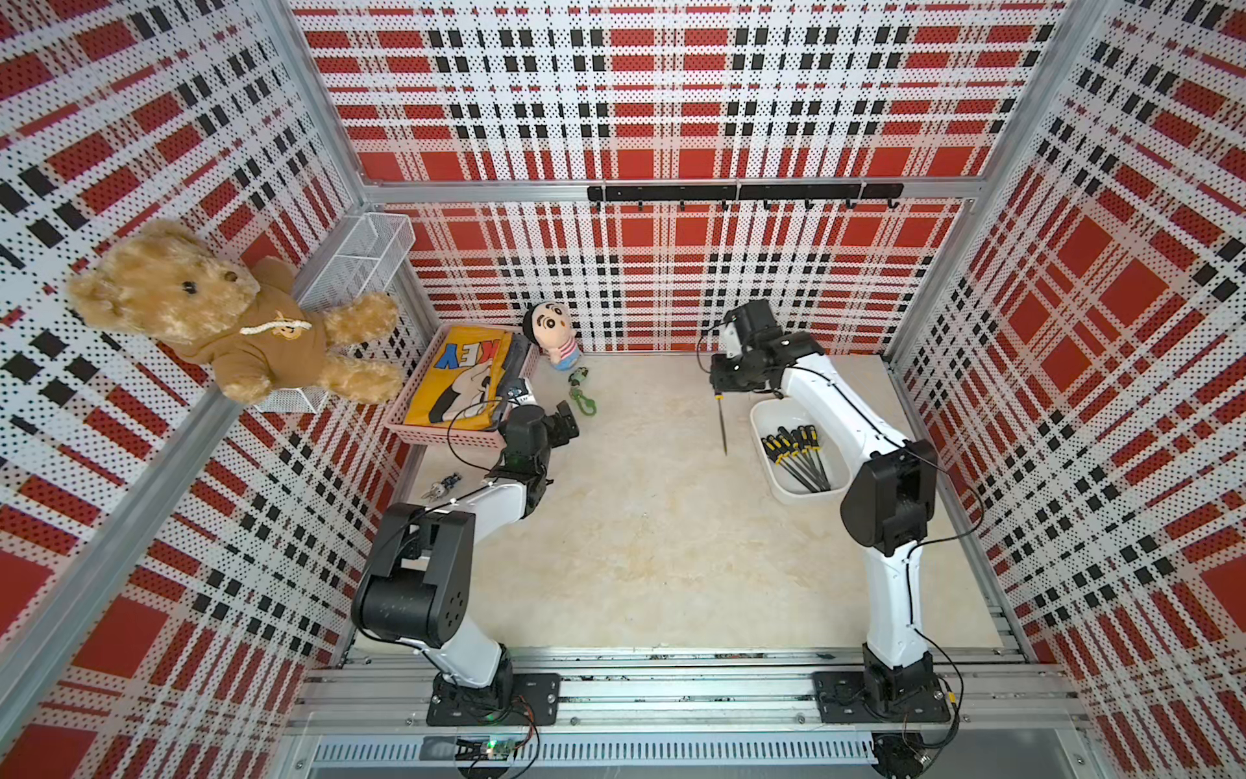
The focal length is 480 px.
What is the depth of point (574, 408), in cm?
113.6
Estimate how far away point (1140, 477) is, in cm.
65.1
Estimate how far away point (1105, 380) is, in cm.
69.8
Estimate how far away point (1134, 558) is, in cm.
65.9
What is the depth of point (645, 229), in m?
1.010
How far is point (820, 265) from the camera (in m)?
1.090
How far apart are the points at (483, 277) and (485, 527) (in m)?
0.710
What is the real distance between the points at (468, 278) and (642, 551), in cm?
73.1
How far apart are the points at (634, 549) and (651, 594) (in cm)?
9.1
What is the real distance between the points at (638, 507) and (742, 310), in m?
0.453
